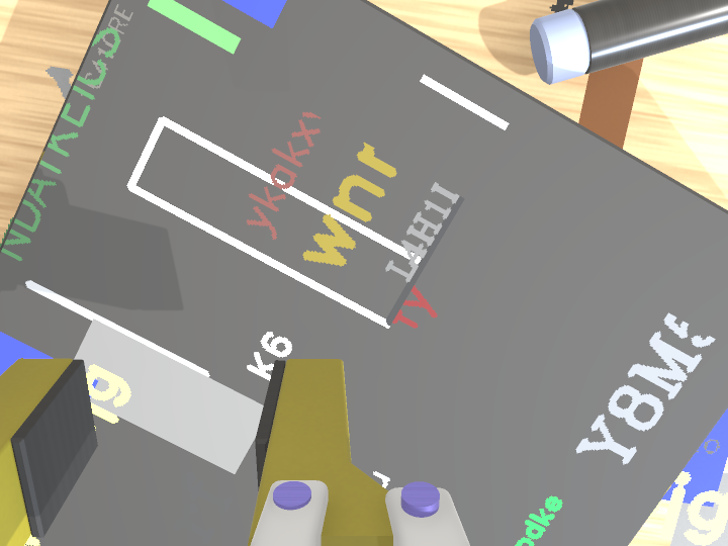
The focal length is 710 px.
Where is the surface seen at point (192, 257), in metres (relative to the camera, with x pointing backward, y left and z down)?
(-0.158, 0.038, -0.004)

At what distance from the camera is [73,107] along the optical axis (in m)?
0.151

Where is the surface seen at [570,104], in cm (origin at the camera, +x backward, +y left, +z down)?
(-17.8, -5.2, -4.2)

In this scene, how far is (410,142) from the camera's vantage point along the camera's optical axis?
5.98 inches

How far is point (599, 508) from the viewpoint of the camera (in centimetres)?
17.1

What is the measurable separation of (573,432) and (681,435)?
0.025m

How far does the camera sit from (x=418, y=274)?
0.159m

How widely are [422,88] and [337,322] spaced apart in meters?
0.055

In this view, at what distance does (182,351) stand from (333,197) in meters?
0.050

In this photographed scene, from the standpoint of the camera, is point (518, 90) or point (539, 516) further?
point (539, 516)

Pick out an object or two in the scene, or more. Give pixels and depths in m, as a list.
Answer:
- box [370,250]: 0.157 m

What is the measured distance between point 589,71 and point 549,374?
71mm

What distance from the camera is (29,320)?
0.533 ft

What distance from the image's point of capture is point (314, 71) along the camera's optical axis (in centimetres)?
14.9

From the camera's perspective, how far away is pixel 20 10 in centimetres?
17.4

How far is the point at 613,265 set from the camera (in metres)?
0.157
